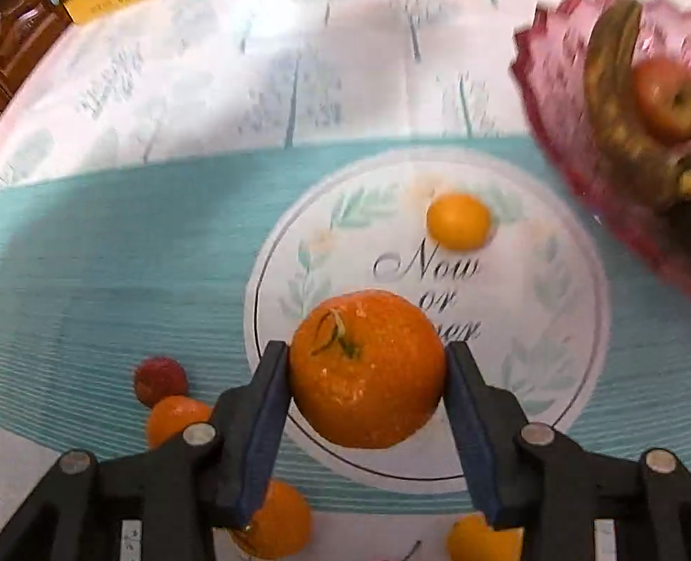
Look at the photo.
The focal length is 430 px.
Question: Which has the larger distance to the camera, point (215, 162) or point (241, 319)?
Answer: point (215, 162)

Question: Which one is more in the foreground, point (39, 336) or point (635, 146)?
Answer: point (635, 146)

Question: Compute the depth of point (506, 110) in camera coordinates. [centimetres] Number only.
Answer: 27.8

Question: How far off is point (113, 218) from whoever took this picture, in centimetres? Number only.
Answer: 29.9

